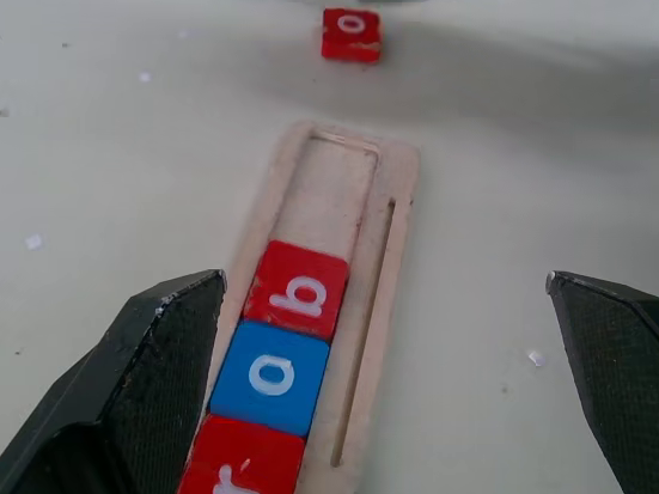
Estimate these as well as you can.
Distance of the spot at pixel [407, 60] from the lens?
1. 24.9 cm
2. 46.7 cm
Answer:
1.
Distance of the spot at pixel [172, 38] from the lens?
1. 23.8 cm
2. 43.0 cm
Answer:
1.
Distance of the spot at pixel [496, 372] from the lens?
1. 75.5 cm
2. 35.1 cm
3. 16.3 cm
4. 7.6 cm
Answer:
3.
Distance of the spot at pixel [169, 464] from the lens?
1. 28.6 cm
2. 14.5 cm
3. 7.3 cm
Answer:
3.
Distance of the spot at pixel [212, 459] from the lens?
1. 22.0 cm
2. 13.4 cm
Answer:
2.
